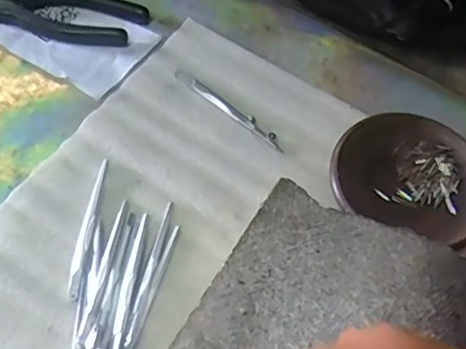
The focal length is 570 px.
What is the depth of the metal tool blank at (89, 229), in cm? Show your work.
Edges: (103, 160), (69, 298)
True span across the view ≈ 9.6 cm
Span in pixels = sqrt((103 - 69)^2 + (298 - 160)^2) = 142 px
Depth = focal length * true span / span in pixels = 570 * 9.6 / 142 = 38.5 cm
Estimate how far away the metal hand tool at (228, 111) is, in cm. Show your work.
Edges: (174, 73), (280, 147)
True span across the view ≈ 10.1 cm
Span in pixels = sqrt((280 - 174)^2 + (147 - 73)^2) = 129 px
Depth = focal length * true span / span in pixels = 570 * 10.1 / 129 = 44.6 cm
